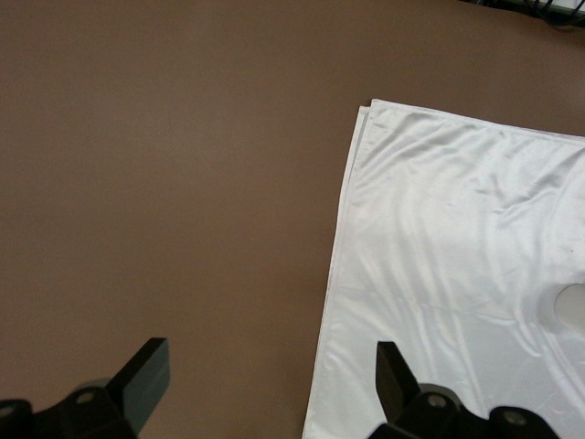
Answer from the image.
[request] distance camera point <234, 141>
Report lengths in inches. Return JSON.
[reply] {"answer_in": 24.5}
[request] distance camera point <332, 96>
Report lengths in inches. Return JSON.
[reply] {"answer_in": 24.2}
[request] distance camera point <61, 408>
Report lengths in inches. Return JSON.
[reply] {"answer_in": 4.0}
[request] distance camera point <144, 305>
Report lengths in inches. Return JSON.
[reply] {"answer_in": 25.7}
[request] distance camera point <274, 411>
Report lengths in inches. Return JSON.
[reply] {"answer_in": 26.9}
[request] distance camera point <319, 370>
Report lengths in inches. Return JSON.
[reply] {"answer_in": 26.6}
